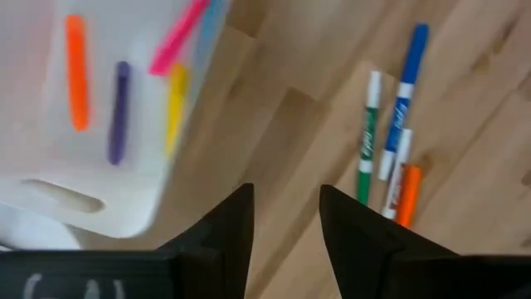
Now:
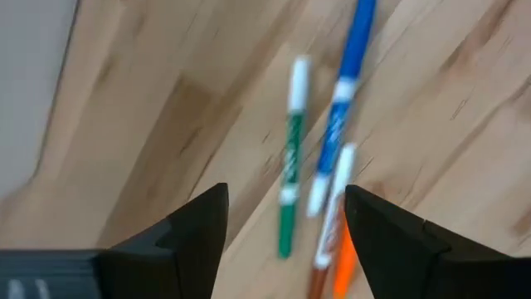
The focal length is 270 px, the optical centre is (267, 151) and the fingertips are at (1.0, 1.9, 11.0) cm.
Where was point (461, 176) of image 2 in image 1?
[484, 145]
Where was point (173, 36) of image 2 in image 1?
[285, 61]
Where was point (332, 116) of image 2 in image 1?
[395, 110]
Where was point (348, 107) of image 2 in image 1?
[407, 103]
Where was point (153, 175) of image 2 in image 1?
[265, 160]
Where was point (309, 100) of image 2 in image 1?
[381, 100]
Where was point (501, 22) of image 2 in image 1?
[509, 35]
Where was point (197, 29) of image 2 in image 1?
[302, 56]
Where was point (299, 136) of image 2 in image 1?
[373, 126]
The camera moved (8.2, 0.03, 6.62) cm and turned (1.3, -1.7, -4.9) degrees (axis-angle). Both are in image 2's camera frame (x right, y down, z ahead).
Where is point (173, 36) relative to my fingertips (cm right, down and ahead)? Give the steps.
Same point in image 1: (285, 61)
Lens distortion: small
With the camera's turn undone = (285, 61) rotated by (-1.3, 1.7, 4.9) degrees = (300, 70)
Disparity in x = 300 - 173 = 127 px
Pixels from centre = 300 - 267 = 33 px
Depth = (focal length × move right - pixels from centre × move ahead) / disparity = (270 × 8.2 - 33 × 6.62) / 127 = (2214 - 218.46) / 127 = 1995.54 / 127 = 15.7 cm
Right of the camera = (x - centre x) × depth / focal length = (173 - 267) × 15.7 / 270 = -5.5 cm
Down from the camera = (y - centre y) × depth / focal length = (36 - 151) × 15.7 / 270 = -6.7 cm
Offset = (right, down, depth) - fingertips = (-5.5, -6.7, 15.7) - (1.0, 1.9, 11.0) = (-6.5, -8.6, 4.7) cm
Would closing now pinch that exact spot? no
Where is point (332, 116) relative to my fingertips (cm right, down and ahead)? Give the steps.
Same point in image 1: (395, 110)
Lens distortion: small
With the camera's turn undone = (395, 110) rotated by (-1.3, 1.7, 4.9) degrees = (407, 127)
Disparity in x = 407 - 332 = 75 px
Pixels from centre = 407 - 267 = 140 px
Depth = (focal length × move right - pixels from centre × move ahead) / disparity = (270 × 8.2 - 140 × 6.62) / 75 = (2214 - 926.8) / 75 = 1287.2 / 75 = 17.2 cm
Right of the camera = (x - centre x) × depth / focal length = (332 - 267) × 17.2 / 270 = 4.1 cm
Down from the camera = (y - centre y) × depth / focal length = (116 - 151) × 17.2 / 270 = -2.2 cm
Offset = (right, down, depth) - fingertips = (4.1, -2.2, 17.2) - (1.0, 1.9, 11.0) = (3.1, -4.1, 6.2) cm
Would closing now pinch that exact spot? no
